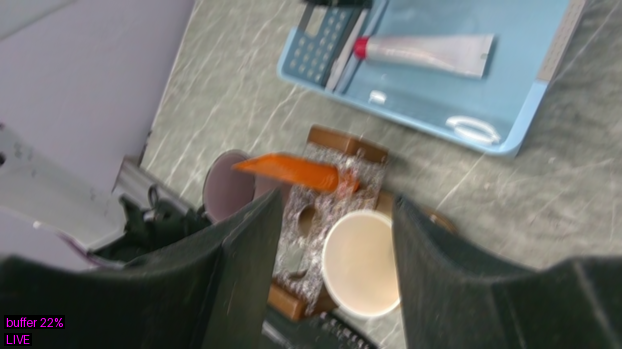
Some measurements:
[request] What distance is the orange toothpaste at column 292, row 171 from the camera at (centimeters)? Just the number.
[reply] 31.0
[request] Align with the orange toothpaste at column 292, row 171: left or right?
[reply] left
